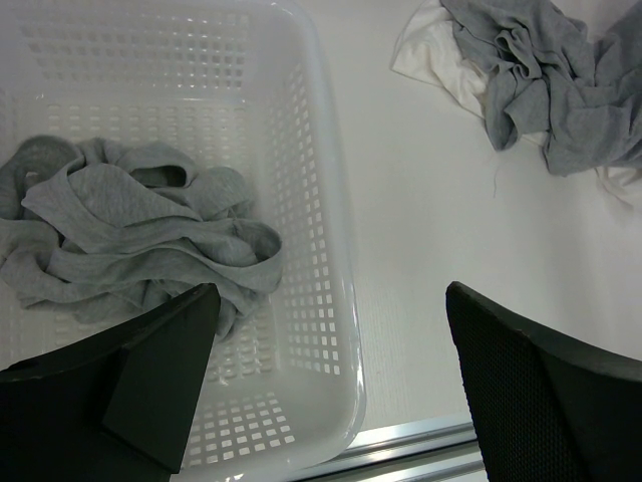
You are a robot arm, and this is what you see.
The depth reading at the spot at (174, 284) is 29 cm.
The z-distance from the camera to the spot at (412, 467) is 38 cm.
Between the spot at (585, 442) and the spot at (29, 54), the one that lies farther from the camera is the spot at (29, 54).
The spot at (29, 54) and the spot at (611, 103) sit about 62 cm from each other.
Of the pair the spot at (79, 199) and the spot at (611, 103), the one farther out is the spot at (611, 103).
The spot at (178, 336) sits 11 cm from the camera.
